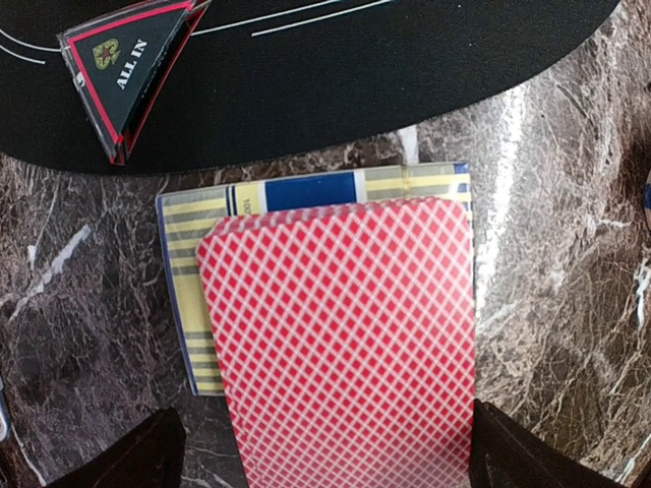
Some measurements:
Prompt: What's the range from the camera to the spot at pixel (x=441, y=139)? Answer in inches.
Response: 4.1

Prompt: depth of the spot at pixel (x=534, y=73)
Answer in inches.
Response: 3.8

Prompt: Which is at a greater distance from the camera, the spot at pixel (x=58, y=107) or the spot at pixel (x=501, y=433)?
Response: spot at pixel (x=58, y=107)

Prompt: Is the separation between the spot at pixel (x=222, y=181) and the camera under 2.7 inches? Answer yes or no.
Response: no

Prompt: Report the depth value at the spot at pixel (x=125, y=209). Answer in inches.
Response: 4.6

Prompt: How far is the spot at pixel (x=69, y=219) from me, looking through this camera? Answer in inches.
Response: 4.7

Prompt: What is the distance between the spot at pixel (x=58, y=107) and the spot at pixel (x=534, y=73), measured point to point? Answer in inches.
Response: 7.3

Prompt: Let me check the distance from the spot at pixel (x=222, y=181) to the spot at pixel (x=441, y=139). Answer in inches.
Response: 2.9

